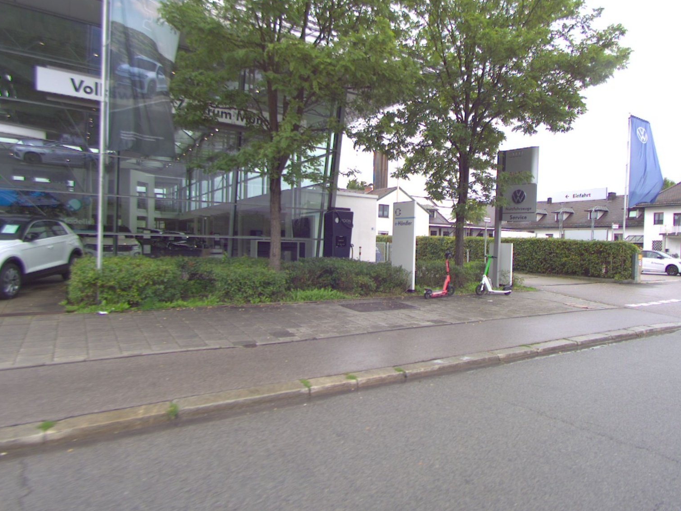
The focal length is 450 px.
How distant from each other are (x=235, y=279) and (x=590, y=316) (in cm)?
799

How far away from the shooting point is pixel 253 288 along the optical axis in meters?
9.86

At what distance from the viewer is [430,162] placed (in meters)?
16.5

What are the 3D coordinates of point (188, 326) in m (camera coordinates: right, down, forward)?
(-2.43, 1.10, 7.32)

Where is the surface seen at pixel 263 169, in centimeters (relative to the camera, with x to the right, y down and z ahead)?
(-174, -191, 1033)

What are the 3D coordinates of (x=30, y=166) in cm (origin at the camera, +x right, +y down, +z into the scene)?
(-2342, -648, 3510)

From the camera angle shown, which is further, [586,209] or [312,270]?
[586,209]

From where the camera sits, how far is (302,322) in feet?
26.6

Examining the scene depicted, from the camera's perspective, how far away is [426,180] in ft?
55.3

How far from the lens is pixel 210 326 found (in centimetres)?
737

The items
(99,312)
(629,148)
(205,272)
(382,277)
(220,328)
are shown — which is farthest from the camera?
(629,148)

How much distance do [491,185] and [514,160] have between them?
93.3 inches

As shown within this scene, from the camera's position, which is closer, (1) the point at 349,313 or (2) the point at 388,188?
(1) the point at 349,313

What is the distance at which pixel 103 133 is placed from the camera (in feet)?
28.2

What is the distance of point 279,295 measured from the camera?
10.2m

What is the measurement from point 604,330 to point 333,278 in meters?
6.63

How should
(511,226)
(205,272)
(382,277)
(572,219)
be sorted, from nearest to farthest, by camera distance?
(205,272), (382,277), (572,219), (511,226)

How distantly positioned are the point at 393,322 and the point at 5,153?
35999mm

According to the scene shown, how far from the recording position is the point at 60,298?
30.1 ft

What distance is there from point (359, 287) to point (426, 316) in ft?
8.96

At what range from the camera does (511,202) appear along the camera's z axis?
1471cm

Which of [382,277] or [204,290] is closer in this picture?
[204,290]

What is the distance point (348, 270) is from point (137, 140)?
555 cm
